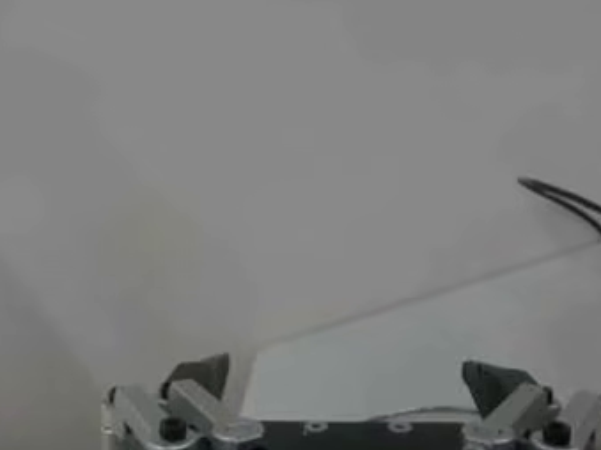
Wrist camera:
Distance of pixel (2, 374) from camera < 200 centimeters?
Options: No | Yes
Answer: Yes
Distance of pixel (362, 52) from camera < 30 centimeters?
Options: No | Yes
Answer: No
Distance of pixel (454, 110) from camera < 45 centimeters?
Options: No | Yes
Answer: No
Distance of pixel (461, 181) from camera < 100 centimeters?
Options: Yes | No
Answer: Yes
